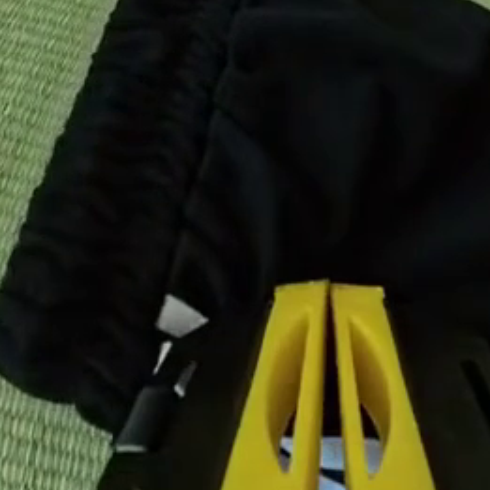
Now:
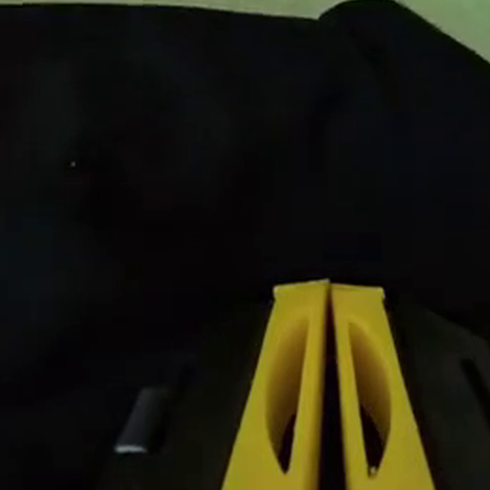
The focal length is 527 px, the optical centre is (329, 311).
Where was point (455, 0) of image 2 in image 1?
out of view
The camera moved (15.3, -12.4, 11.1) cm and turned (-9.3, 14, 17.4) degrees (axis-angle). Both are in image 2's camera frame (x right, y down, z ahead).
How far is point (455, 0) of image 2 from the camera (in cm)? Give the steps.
In image 1: out of view, so can't triangulate
Depth ≈ 35.5 cm
